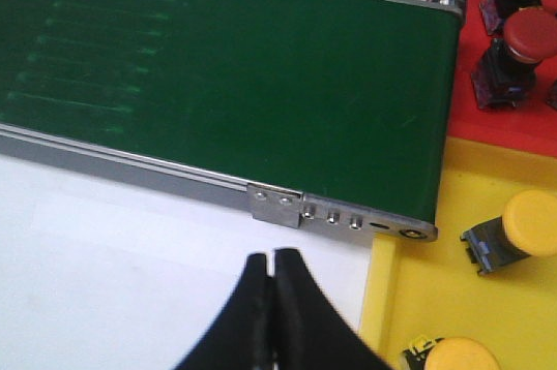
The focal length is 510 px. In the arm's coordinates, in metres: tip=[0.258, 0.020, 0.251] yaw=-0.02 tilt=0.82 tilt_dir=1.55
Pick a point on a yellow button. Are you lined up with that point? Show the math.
Yellow button: pixel (537, 221)
Going straight down, the gripper lands at: (282, 365)
Gap right in the picture ≈ 0.142 m
Gap up in the picture ≈ 0.067 m
Picture right, in the arm's axes = (cos(yaw), sin(yaw)) = (cos(-0.02), sin(-0.02)) = (1.000, -0.020)
Picture up, in the arm's axes = (-sin(yaw), cos(yaw)) = (0.020, 1.000)
Move = gap right × picture right + gap up × picture up = 0.142 × (1.000, -0.020) + 0.067 × (0.020, 1.000) = (0.143, 0.064) m
New position = tip + move = (0.258, 0.020) + (0.143, 0.064) = (0.401, 0.084) m
Distance to move = √(0.143² + 0.064²) = 0.157 m
Lined up (within 0.02 m)? 0.157 ≥ 0.02, so no
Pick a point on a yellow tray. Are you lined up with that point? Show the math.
Yellow tray: pixel (535, 311)
Going straight down, the gripper lands at: (282, 365)
Gap right in the picture ≈ 0.166 m
Gap up in the picture ≈ 0.031 m
Picture right, in the arm's axes = (cos(yaw), sin(yaw)) = (cos(-0.02), sin(-0.02)) = (1.000, -0.020)
Picture up, in the arm's axes = (-sin(yaw), cos(yaw)) = (0.020, 1.000)
Move = gap right × picture right + gap up × picture up = 0.166 × (1.000, -0.020) + 0.031 × (0.020, 1.000) = (0.167, 0.028) m
New position = tip + move = (0.258, 0.020) + (0.167, 0.028) = (0.425, 0.048) m
Distance to move = √(0.167² + 0.028²) = 0.169 m
Lined up (within 0.02 m)? 0.169 ≥ 0.02, so no
